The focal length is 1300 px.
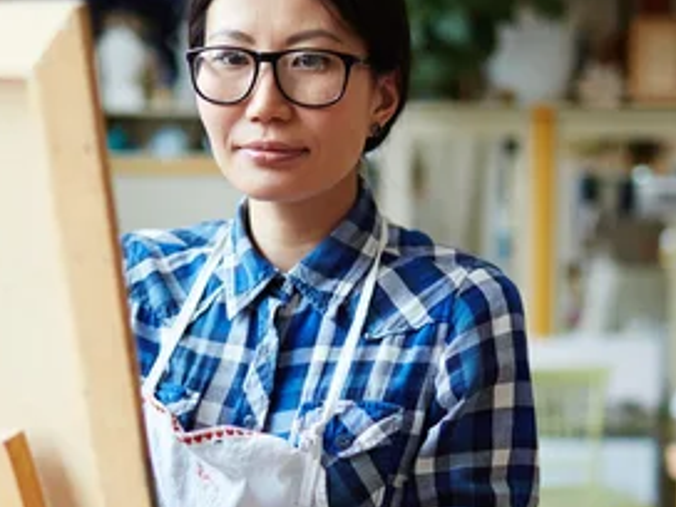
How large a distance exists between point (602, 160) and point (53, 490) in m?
3.56

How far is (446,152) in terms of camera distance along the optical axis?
162 inches

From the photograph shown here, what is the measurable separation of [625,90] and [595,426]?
1.17 metres

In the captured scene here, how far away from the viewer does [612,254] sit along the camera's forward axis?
165 inches

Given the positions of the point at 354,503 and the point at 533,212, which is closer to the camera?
the point at 354,503

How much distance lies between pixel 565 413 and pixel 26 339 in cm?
315

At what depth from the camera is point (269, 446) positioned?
949mm

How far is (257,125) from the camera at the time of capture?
37.0 inches

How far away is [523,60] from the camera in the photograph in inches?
161

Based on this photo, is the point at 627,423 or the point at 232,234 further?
the point at 627,423

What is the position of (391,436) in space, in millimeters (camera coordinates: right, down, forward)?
(39, 133, 940)

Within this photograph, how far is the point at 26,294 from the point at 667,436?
11.8 feet

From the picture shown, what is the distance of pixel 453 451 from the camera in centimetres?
93

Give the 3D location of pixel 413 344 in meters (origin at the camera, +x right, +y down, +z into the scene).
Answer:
(0.06, 0.07, 0.96)

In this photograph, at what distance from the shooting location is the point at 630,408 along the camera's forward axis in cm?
393

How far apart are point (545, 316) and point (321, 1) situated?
3.26 meters

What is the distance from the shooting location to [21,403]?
2.57 feet

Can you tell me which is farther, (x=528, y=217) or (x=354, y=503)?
(x=528, y=217)

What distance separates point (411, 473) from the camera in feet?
3.14

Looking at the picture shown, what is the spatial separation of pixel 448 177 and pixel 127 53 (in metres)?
1.11

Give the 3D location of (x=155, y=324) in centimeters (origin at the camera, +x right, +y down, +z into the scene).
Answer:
(-15, 6, 109)
